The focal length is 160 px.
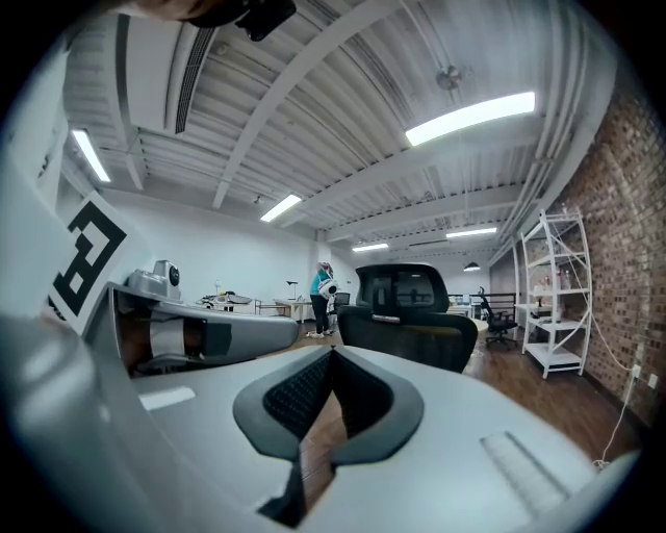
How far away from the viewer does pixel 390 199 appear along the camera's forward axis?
3169 mm

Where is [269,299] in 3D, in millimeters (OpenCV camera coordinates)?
(-1730, 866, 3932)

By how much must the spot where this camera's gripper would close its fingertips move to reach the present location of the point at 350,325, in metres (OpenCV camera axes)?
(0.069, 0.181, 0.495)

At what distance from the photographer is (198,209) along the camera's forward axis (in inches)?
106.21

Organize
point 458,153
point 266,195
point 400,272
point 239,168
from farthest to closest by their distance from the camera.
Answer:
point 266,195 → point 239,168 → point 458,153 → point 400,272

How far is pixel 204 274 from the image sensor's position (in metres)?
2.867

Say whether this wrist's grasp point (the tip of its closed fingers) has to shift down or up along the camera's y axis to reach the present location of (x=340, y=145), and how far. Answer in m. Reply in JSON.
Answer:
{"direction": "up", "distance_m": 1.758}

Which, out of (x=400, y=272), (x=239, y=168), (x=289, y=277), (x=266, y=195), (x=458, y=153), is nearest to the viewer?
(x=400, y=272)

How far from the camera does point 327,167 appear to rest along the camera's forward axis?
2.345 metres

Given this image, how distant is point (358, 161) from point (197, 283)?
393.8 centimetres

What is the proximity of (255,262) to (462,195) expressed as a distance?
493.5 centimetres

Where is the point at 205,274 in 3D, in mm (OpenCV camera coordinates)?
(-2822, 171, 2879)

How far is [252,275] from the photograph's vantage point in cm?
363.2

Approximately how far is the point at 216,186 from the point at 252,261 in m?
1.900

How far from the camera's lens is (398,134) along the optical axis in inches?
63.31

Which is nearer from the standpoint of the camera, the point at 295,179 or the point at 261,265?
the point at 295,179

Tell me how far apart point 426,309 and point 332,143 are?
7.715ft

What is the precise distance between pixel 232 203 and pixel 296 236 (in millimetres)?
1927

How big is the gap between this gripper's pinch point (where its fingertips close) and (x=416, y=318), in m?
0.425

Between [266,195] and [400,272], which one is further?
[266,195]

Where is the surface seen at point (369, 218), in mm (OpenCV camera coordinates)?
(939, -1288, 4032)

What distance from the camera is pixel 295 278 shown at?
448.9cm

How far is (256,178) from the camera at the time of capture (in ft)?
8.441

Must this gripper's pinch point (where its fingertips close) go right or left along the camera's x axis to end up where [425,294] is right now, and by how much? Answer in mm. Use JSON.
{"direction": "right", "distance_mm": 284}

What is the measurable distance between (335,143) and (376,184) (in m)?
0.874

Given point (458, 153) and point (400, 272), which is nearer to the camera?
point (400, 272)

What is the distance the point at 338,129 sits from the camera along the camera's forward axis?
64.34 inches
